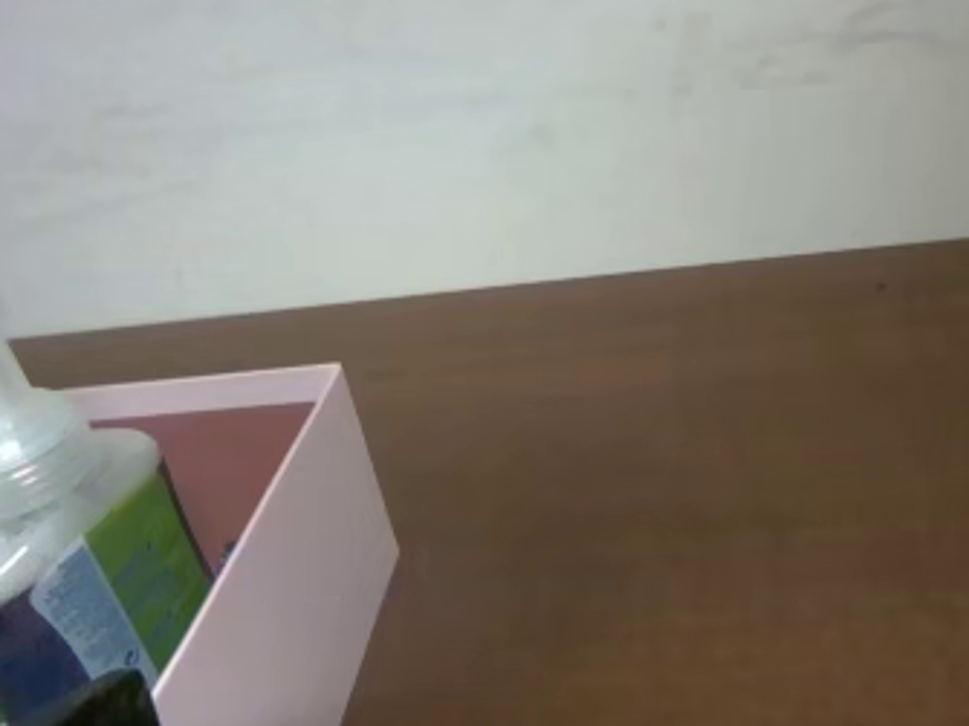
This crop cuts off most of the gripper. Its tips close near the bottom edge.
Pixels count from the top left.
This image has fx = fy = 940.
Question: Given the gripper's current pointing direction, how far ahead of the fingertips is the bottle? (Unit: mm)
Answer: 138

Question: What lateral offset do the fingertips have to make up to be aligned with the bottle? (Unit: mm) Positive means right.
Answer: -154

